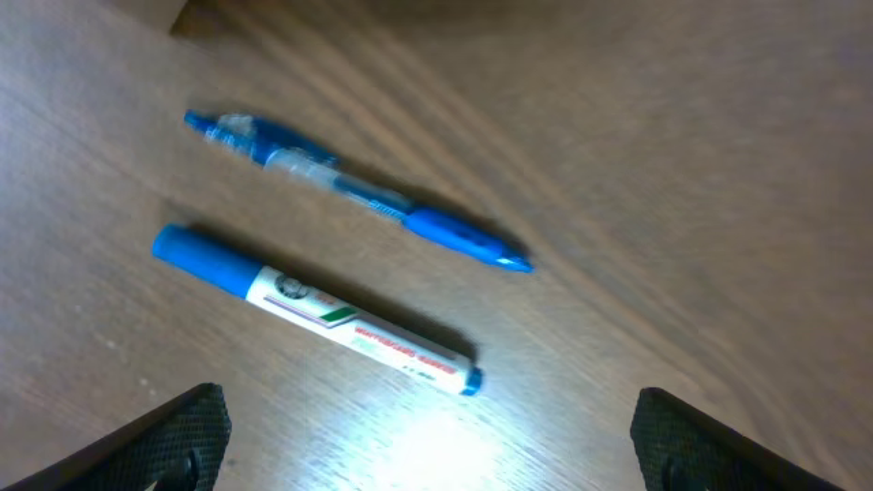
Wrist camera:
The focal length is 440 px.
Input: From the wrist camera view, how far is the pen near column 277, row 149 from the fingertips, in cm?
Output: About 11.3 cm.
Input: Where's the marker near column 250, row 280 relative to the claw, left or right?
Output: Left.
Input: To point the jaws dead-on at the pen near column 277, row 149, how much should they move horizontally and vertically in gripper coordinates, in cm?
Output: 5.8 cm to the left, 3.5 cm up.
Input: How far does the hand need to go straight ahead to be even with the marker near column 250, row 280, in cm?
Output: About 7.4 cm.
